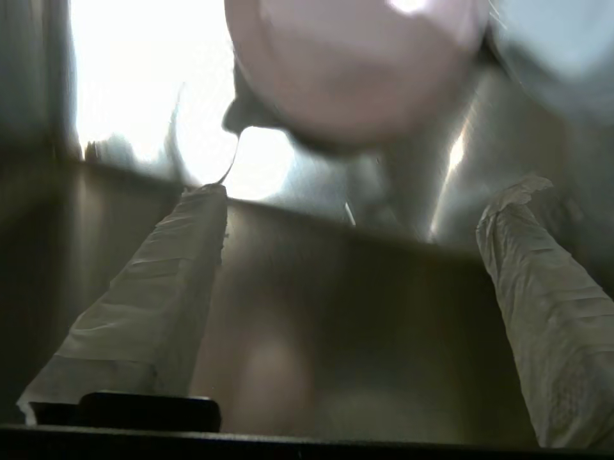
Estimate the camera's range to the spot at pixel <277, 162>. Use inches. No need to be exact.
Its depth is about 10 inches.
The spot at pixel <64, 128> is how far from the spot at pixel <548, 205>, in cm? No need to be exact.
Just about 34 centimeters.
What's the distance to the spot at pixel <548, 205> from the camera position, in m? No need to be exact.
The spot at pixel <548, 205> sits about 0.31 meters away.
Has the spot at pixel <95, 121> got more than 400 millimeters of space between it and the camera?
no
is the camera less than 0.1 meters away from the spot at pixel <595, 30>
no
